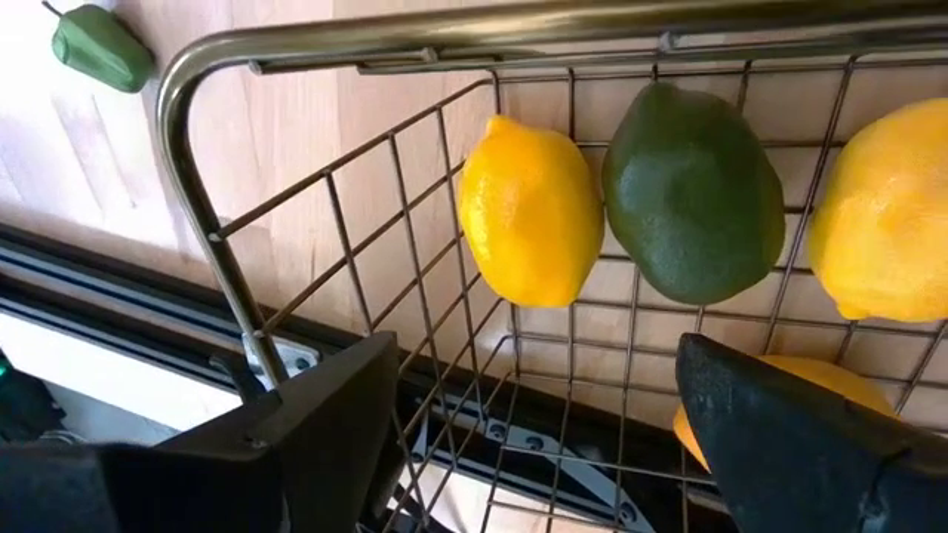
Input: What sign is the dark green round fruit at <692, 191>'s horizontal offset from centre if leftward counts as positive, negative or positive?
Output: negative
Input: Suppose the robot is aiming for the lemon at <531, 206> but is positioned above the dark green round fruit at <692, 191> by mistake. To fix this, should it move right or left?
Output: left
